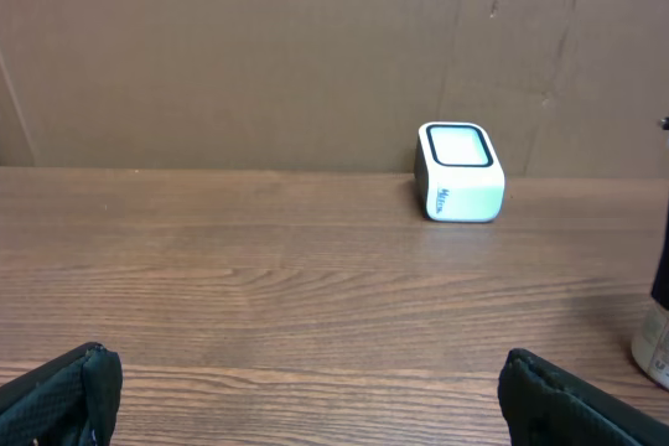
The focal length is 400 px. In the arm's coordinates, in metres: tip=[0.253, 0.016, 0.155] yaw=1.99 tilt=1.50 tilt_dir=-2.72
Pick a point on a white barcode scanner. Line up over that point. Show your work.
White barcode scanner: pixel (459, 174)
Spot straight below the gripper: below the image
Error right in the image: about 0.183 m
Error up in the image: about 0.373 m
Image right, in the arm's axes = (cos(yaw), sin(yaw)) = (cos(1.99), sin(1.99)) = (-0.407, 0.913)
Image up, in the arm's axes = (-sin(yaw), cos(yaw)) = (-0.913, -0.407)
Move = error right * image right + error up * image up = 0.183 * (-0.407, 0.913) + 0.373 * (-0.913, -0.407) = (-0.415, 0.015) m
New position = tip + move = (0.253, 0.016) + (-0.415, 0.015) = (-0.162, 0.031) m
Distance to move = sqrt((-0.415)^2 + 0.015^2) = 0.415 m
Lined up already (within 0.02 m)? 0.415 >= 0.02, so no
